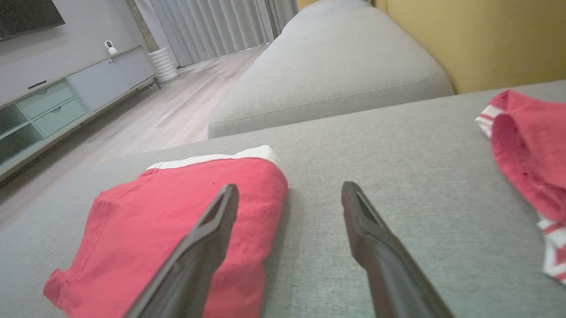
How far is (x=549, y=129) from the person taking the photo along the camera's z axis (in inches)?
6.13

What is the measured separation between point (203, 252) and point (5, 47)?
2945mm

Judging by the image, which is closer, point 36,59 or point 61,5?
point 36,59

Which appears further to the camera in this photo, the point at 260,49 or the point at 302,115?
the point at 260,49

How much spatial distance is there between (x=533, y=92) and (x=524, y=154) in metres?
0.184

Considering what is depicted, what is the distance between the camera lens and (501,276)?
132 mm

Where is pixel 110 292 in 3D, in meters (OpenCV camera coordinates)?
(-0.098, 0.075, 0.140)

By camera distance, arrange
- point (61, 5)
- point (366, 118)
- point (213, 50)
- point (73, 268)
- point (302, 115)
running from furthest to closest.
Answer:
1. point (213, 50)
2. point (61, 5)
3. point (302, 115)
4. point (366, 118)
5. point (73, 268)

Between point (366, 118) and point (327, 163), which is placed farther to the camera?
point (366, 118)

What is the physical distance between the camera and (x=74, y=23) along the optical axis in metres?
2.474

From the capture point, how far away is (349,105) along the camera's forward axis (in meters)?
0.523

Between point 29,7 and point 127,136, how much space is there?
142.8 centimetres

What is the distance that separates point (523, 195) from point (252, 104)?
1.697 feet

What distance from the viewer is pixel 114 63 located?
245.7 centimetres

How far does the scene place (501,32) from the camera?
384mm

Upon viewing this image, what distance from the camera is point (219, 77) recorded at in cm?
261.0

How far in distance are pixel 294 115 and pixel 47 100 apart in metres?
2.235

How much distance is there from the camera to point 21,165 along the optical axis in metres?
1.708

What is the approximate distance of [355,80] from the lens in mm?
535

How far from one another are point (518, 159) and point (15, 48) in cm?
304.2

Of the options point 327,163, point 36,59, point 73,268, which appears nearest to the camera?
point 73,268

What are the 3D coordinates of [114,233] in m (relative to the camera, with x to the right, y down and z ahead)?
(-0.115, 0.052, 0.173)

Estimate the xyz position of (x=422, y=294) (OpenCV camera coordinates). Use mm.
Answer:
(33, 32, 58)
